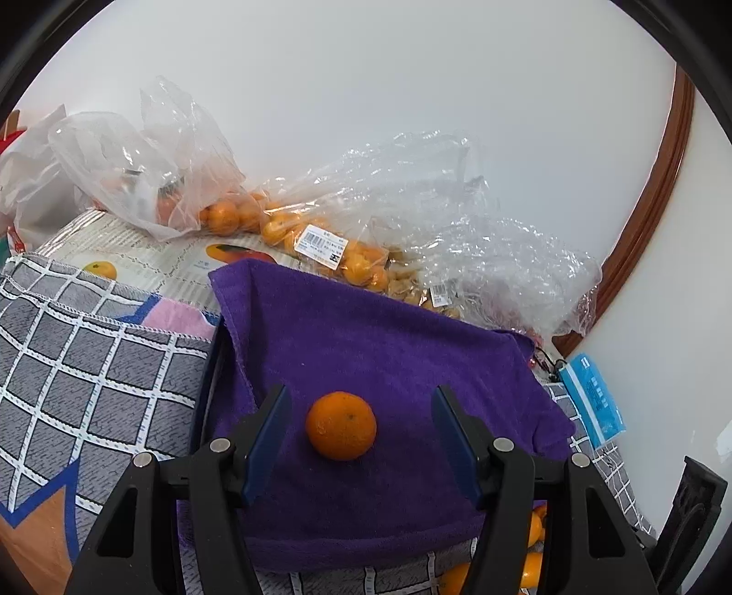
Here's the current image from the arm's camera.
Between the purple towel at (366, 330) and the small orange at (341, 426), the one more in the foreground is the small orange.
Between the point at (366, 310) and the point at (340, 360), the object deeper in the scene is the point at (366, 310).
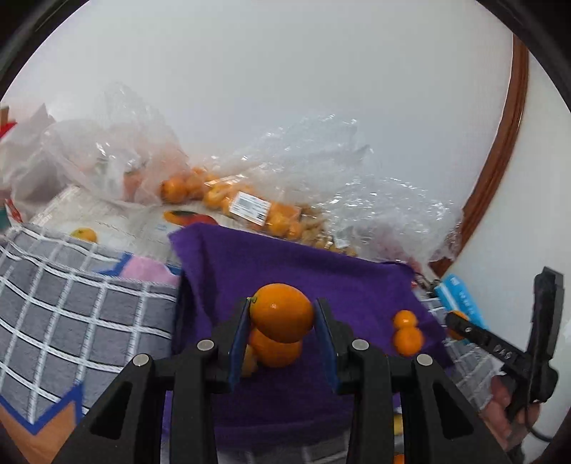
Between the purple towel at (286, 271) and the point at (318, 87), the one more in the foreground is the purple towel at (286, 271).
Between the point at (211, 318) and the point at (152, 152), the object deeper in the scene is the point at (152, 152).
